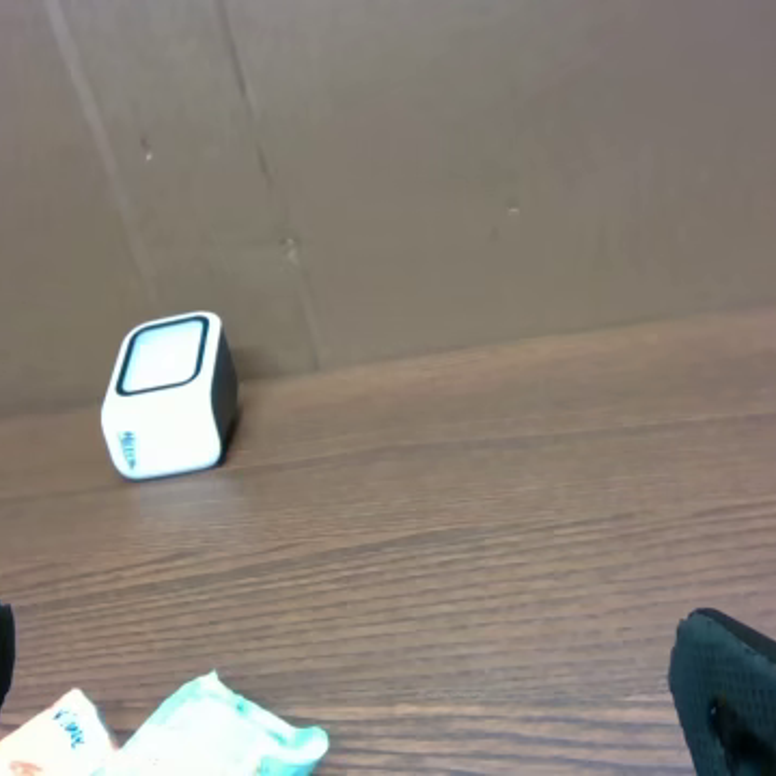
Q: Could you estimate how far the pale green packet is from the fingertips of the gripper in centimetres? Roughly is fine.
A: 22 cm.
